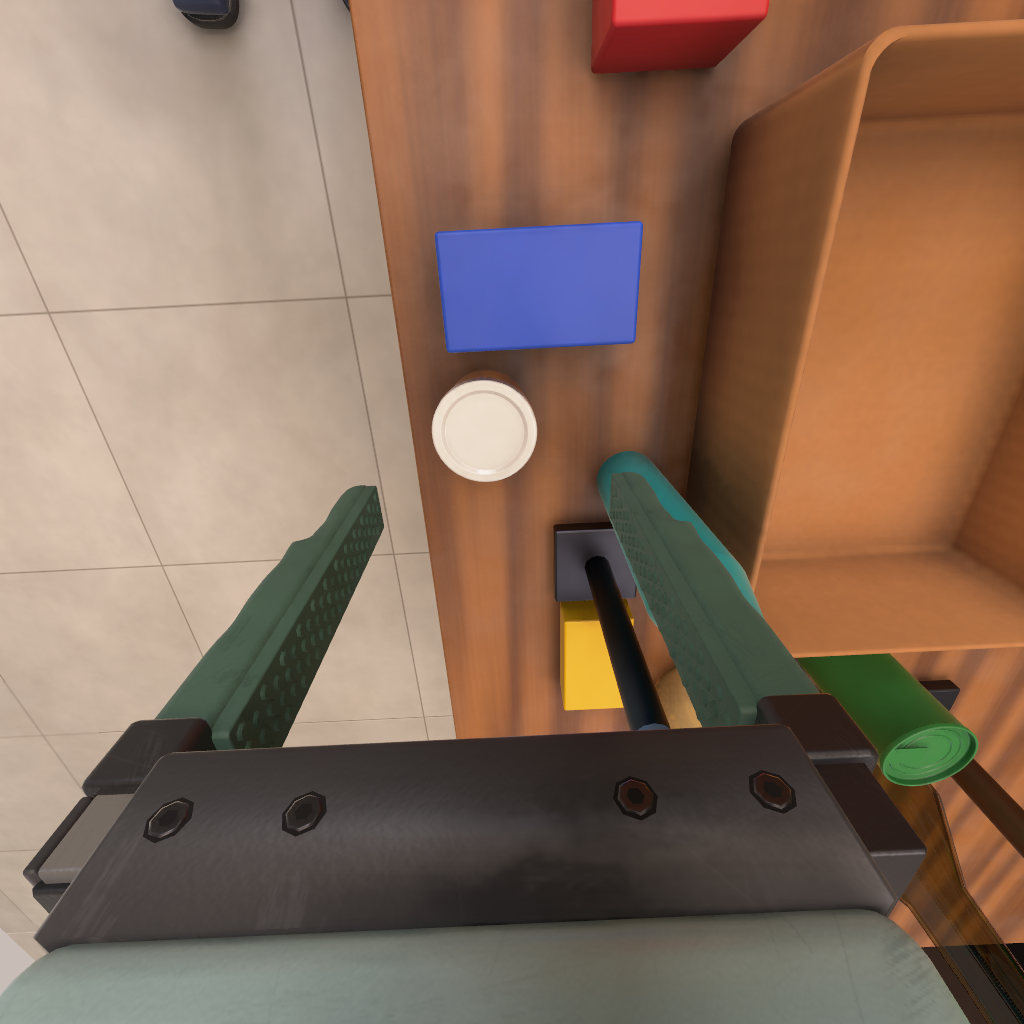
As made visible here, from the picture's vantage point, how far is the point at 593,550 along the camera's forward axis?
1.077 ft

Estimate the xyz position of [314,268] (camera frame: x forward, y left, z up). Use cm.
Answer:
(92.3, 38.5, 47.4)

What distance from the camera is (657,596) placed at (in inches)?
4.49

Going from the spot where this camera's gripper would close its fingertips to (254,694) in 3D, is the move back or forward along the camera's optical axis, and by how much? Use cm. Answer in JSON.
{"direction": "back", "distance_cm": 8.5}

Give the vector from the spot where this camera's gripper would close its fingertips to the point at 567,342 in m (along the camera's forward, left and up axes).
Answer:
(0.055, -0.032, 0.076)

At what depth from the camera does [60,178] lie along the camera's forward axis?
85.2 cm

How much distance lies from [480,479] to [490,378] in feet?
0.180

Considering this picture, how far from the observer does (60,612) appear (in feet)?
4.199

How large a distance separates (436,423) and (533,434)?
52 mm

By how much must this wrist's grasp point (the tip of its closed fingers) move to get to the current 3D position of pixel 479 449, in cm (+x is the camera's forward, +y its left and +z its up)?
(9.0, 1.2, 3.0)

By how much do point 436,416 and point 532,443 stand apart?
53mm

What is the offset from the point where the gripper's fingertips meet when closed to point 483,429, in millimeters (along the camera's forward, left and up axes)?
(85, 9, 40)

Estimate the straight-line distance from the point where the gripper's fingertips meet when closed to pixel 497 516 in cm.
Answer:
16.3

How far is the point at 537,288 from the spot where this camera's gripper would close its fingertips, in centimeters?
10.7

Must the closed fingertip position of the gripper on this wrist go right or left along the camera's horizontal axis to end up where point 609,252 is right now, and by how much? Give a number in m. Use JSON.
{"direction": "right", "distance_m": 0.048}

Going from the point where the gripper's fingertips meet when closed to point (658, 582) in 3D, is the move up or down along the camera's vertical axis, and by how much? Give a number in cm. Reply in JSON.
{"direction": "down", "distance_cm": 2.1}

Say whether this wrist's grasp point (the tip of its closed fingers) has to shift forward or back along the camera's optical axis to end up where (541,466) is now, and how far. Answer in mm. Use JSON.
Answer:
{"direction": "forward", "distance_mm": 147}

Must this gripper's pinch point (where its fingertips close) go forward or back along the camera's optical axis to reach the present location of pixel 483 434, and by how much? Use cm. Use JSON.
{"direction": "forward", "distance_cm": 8.6}

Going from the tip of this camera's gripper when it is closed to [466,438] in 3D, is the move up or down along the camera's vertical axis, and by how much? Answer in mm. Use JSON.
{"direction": "up", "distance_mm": 36}

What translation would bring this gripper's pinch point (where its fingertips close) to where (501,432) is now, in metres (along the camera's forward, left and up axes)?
(0.086, 0.000, 0.039)
